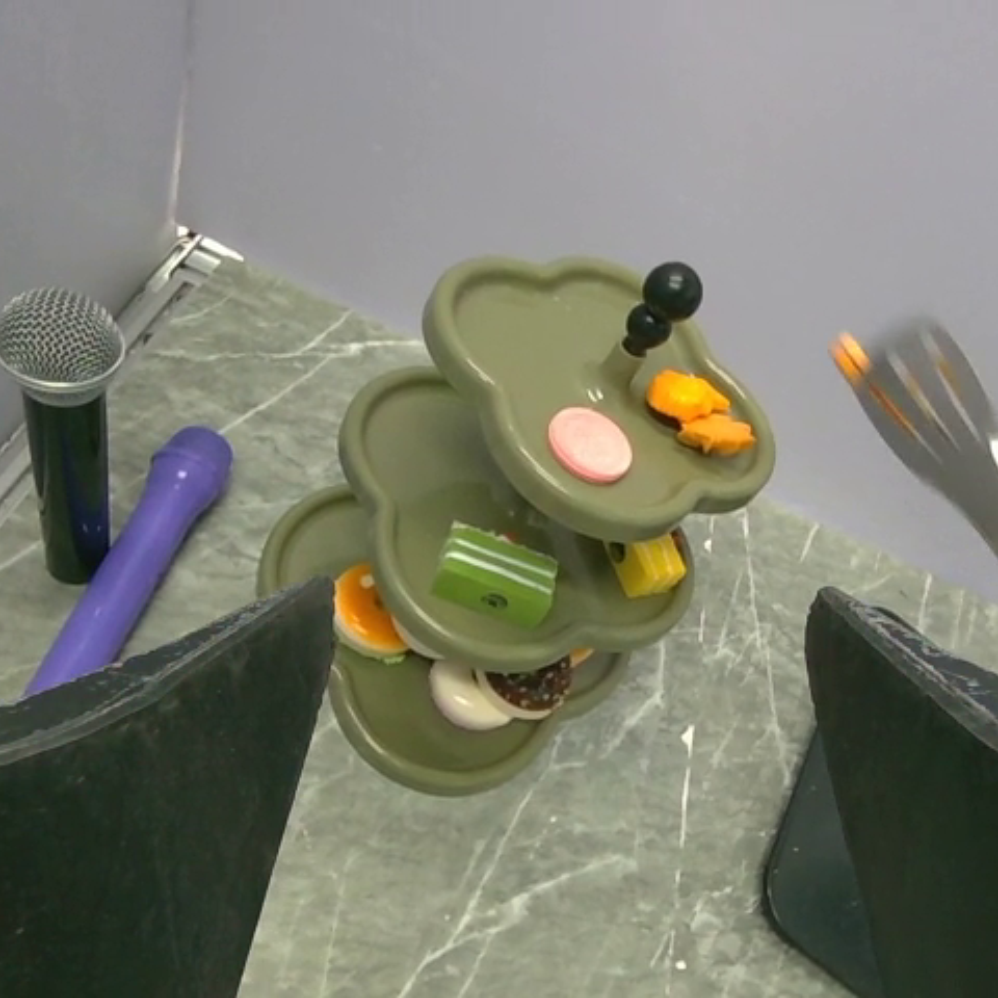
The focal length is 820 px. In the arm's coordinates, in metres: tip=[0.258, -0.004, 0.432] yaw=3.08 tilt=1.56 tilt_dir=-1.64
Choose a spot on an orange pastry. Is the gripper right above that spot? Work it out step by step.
Orange pastry: pixel (364, 624)
Spot straight below the gripper: (259, 961)
Gap right in the image ≈ 0.013 m
Gap up in the image ≈ 0.195 m
Image right, in the arm's axes = (cos(yaw), sin(yaw)) = (cos(3.08), sin(3.08)) = (-0.998, 0.062)
Image up, in the arm's axes = (-sin(yaw), cos(yaw)) = (-0.062, -0.998)
Move = gap right × image right + gap up × image up = 0.013 × (-0.998, 0.062) + 0.195 × (-0.062, -0.998) = (-0.025, -0.194) m
Target = tip + move = (0.258, -0.004) + (-0.025, -0.194) = (0.233, -0.198) m
Distance to move = √((-0.025)² + (-0.194)²) = 0.196 m
Lined up (within 0.02 m)? 0.196 ≥ 0.02, so no
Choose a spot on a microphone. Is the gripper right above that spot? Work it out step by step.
Microphone: pixel (55, 342)
Spot straight below the gripper: (259, 961)
Gap right in the image ≈ -0.169 m
Gap up in the image ≈ 0.200 m
Image right, in the arm's axes = (cos(yaw), sin(yaw)) = (cos(3.08), sin(3.08)) = (-0.998, 0.062)
Image up, in the arm's axes = (-sin(yaw), cos(yaw)) = (-0.062, -0.998)
Move = gap right × image right + gap up × image up = -0.169 × (-0.998, 0.062) + 0.200 × (-0.062, -0.998) = (0.156, -0.210) m
Target = tip + move = (0.258, -0.004) + (0.156, -0.210) = (0.414, -0.214) m
Distance to move = √(0.156² + (-0.210)²) = 0.262 m
Lined up (within 0.02 m)? 0.262 ≥ 0.02, so no
